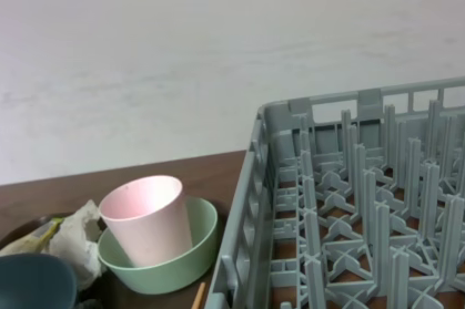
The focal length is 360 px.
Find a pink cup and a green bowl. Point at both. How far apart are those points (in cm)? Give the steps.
Pink cup: pixel (158, 225), depth ≈ 30.7 cm
Green bowl: pixel (160, 278), depth ≈ 31.6 cm
Difference across the image ≈ 4.8 cm
Depth difference = 31.6 - 30.7 = 0.9 cm
Straight-line distance = √(difference across the image² + depth difference²) = √(4.8² + 0.9²) = 4.9 cm
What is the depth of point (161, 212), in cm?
30.4
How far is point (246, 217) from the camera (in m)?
0.289
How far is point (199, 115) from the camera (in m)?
0.595
